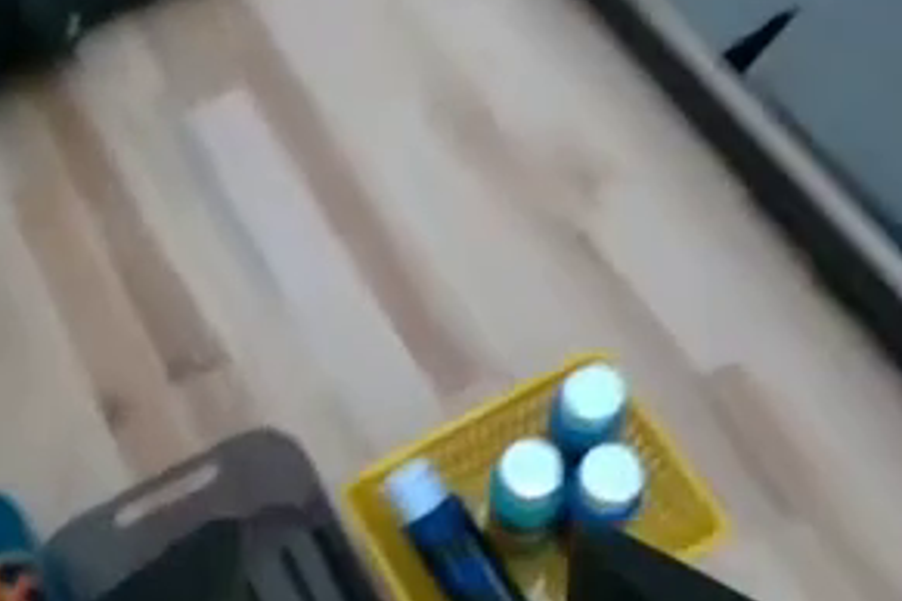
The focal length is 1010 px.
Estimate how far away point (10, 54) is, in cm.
70.2
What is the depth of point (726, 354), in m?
0.565
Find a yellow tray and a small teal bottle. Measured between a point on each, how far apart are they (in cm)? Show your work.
Yellow tray: at (683, 525), depth ≈ 49.1 cm
Small teal bottle: at (587, 410), depth ≈ 45.2 cm
Difference across the image ≈ 8.1 cm
Depth difference = 49.1 - 45.2 = 3.9 cm
Total distance = sqrt(difference across the image^2 + depth difference^2) = sqrt(8.1^2 + 3.9^2) = 9.0 cm
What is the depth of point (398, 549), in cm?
50.9
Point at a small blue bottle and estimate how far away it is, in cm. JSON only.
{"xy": [444, 534], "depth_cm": 47.9}
